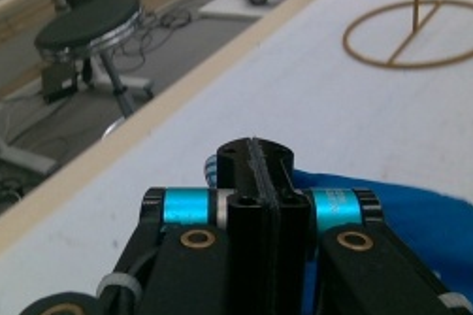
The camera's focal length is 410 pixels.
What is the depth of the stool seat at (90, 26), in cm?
108.8
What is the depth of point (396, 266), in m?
0.064
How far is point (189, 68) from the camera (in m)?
1.984
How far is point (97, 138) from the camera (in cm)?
172.6
